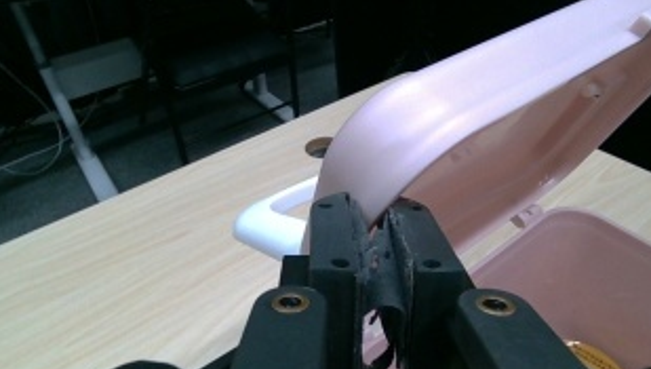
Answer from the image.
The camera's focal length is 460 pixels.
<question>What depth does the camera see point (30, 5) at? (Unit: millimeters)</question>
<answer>1368</answer>
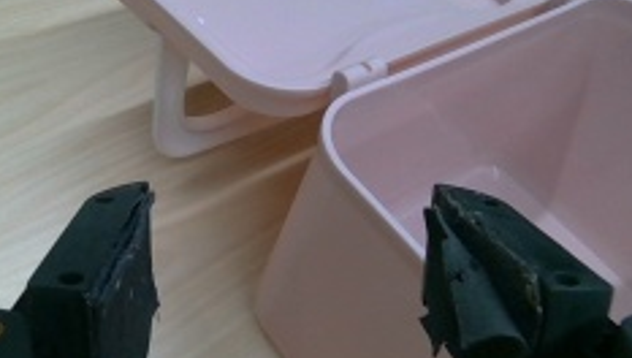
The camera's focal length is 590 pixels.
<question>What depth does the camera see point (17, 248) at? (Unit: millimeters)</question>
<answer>263</answer>
